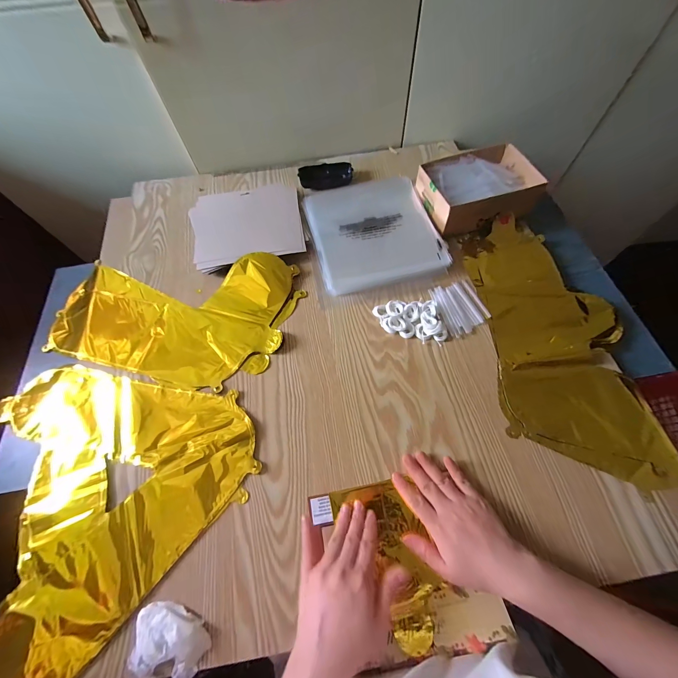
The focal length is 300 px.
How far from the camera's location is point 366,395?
0.435 meters

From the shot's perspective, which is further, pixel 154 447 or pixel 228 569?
pixel 154 447

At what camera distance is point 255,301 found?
0.512 meters

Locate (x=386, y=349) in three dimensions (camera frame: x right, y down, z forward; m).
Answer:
(0.073, 0.017, 0.465)

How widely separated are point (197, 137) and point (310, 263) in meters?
0.374

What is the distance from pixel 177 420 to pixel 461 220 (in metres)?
0.571

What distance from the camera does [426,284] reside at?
52.0 cm

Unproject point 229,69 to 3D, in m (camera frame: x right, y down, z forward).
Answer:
(-0.202, -0.498, 0.552)

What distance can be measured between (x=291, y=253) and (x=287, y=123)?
32.6cm

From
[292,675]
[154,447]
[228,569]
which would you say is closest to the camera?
[292,675]

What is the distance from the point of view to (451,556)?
0.322 metres

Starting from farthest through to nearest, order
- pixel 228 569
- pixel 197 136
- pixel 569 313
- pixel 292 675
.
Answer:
pixel 197 136 → pixel 569 313 → pixel 228 569 → pixel 292 675

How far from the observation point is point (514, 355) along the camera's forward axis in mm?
447

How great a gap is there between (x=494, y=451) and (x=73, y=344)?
67.8cm

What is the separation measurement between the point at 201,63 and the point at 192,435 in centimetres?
63.6

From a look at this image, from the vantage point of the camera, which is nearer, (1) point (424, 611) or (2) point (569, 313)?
(1) point (424, 611)

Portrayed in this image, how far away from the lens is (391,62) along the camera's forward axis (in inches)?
22.54

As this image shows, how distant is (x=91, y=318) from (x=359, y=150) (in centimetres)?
64.8

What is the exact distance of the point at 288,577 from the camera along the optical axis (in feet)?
1.123

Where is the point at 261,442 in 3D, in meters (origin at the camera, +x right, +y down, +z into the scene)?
(-0.107, 0.142, 0.412)

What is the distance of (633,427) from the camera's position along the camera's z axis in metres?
0.399

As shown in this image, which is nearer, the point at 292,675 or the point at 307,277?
the point at 292,675

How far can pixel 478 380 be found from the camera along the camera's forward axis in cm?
43.7
